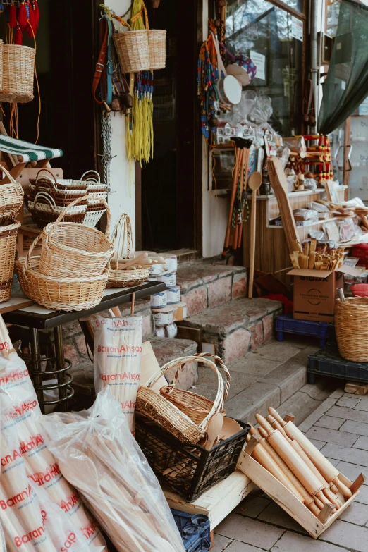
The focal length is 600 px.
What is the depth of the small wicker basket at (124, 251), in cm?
312.1
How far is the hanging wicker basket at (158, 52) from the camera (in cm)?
499.2
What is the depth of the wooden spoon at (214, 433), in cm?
285.2
